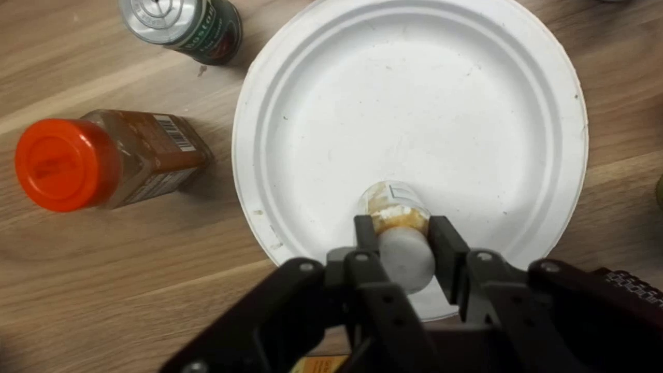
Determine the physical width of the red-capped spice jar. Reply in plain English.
Approximately 0.051 metres.
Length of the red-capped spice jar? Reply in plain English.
About 0.110 metres.
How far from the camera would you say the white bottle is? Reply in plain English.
The depth is 0.184 metres.
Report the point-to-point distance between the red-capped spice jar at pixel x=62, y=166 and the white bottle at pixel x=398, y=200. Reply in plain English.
Approximately 0.155 metres.
